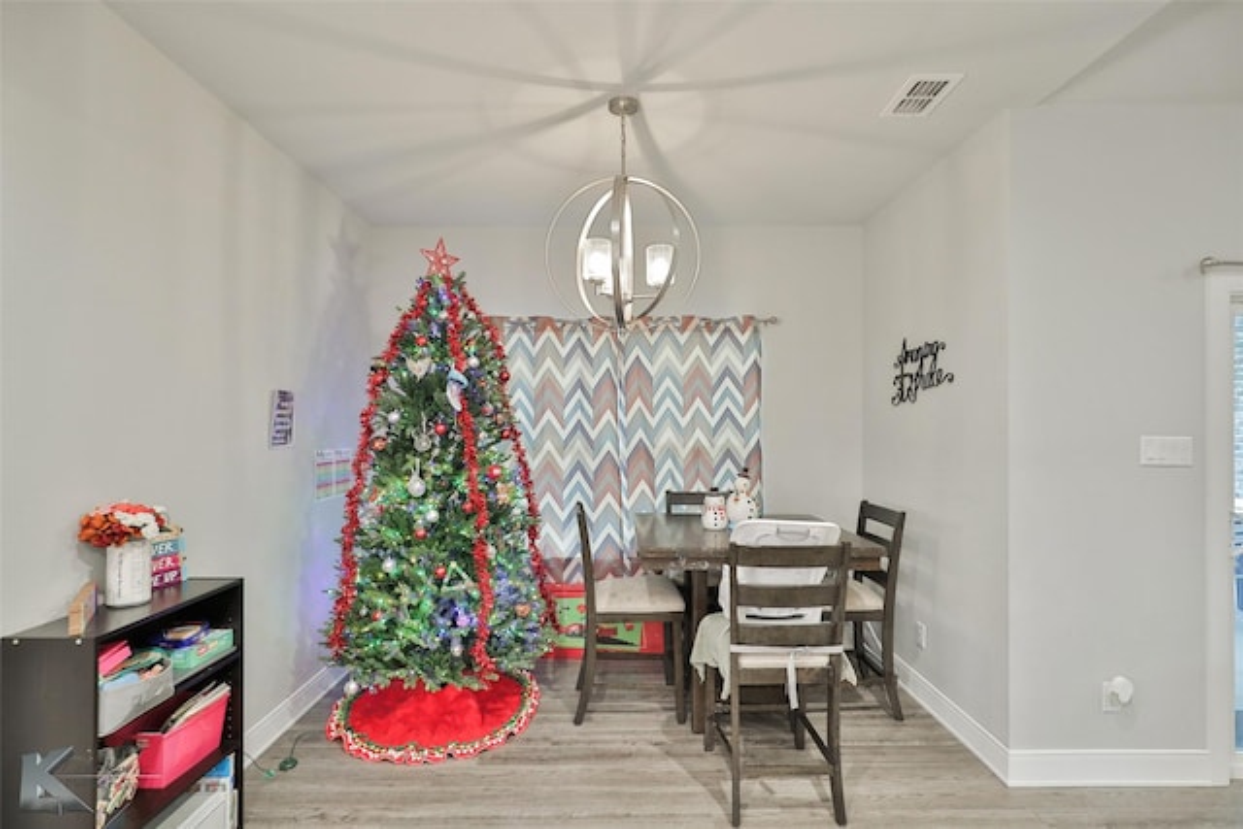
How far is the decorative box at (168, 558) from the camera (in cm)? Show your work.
Opposite edges: (167, 529), (167, 587)
True span ≈ 18.0 cm
Span in pixels = 587 − 529 = 58 px
Focal length ≈ 640 px
Depth = focal length × true span ÷ span in pixels = 640 × 18.0 ÷ 58 = 198.6 cm
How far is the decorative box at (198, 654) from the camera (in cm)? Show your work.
Opposite edges: (172, 667), (234, 632)
True span ≈ 21.5 cm
Span in pixels = √((234 − 172)² + (667 − 632)²) = 71 px
Depth = focal length × true span ÷ span in pixels = 640 × 21.5 ÷ 71 = 193.8 cm
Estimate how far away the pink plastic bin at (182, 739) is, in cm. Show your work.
Opposite edges: (228, 689), (139, 788)
True span ≈ 39.3 cm
Span in pixels = √((228 − 139)² + (788 − 689)²) = 133 px
Depth = focal length × true span ÷ span in pixels = 640 × 39.3 ÷ 133 = 189.1 cm
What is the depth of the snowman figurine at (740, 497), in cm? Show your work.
Opposite edges: (743, 467), (750, 519)
True span ≈ 26.9 cm
Span in pixels = √((750 − 743)² + (519 − 467)²) = 52 px
Depth = focal length × true span ÷ span in pixels = 640 × 26.9 ÷ 52 = 331.1 cm
